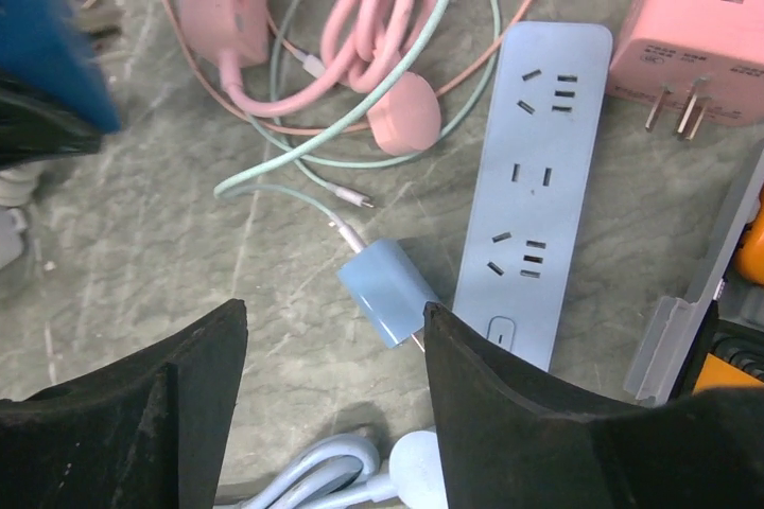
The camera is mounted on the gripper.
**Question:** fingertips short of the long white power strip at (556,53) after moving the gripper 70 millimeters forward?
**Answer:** yes

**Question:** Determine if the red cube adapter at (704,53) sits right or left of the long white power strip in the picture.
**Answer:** right

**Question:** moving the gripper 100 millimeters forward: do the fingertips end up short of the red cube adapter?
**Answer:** no

